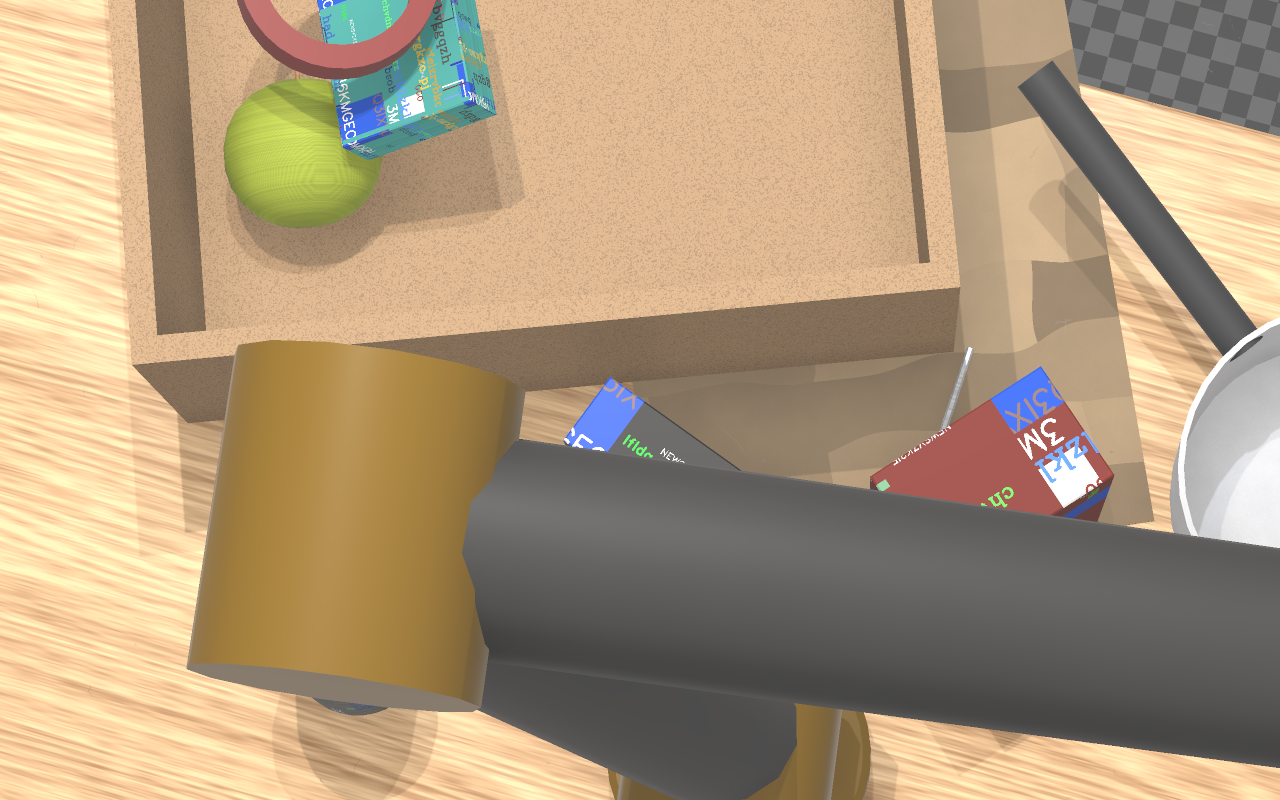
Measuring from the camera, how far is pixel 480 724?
7.108ft

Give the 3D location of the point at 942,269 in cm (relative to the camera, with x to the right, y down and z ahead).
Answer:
(14.5, -6.2, 202.0)

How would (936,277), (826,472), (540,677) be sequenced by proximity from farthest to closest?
(826,472) > (936,277) > (540,677)

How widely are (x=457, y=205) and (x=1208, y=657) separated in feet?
2.722

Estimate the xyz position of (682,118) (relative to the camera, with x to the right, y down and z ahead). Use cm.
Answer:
(2.2, -14.7, 221.2)

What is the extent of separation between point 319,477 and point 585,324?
0.643 m

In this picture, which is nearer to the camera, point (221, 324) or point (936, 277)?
point (936, 277)

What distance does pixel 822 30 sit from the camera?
2216 millimetres

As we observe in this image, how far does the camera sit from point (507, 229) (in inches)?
86.87

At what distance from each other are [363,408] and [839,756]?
0.765m

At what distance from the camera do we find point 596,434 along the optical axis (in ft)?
6.590

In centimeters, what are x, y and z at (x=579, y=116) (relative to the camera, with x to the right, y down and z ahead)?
(-3.2, -14.9, 221.5)

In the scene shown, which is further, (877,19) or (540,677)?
(877,19)

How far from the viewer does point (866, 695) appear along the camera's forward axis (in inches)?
57.17

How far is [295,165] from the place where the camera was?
7.012 feet

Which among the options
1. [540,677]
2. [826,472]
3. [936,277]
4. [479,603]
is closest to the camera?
[479,603]

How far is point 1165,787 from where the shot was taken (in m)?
2.142

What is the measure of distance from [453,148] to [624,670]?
2.654 feet

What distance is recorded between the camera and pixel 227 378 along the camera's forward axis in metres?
2.089

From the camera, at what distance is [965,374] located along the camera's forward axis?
2182 millimetres

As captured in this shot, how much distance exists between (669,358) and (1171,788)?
0.335 m

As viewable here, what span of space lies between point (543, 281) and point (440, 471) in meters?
0.802
